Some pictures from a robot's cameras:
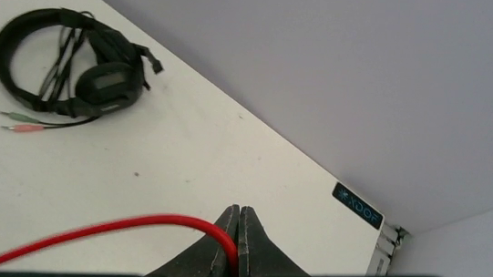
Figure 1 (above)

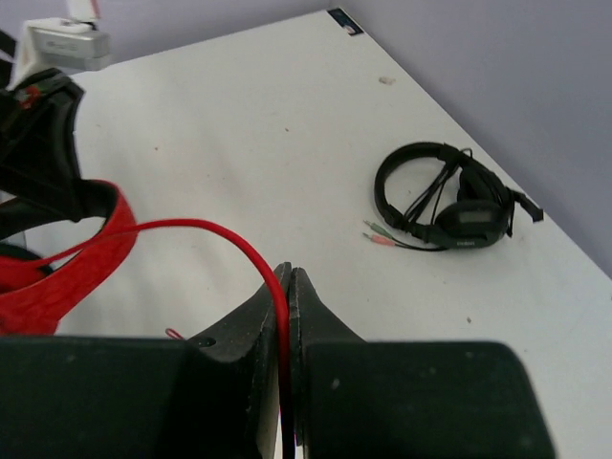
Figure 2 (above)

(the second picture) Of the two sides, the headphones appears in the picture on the right.
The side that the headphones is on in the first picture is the left.
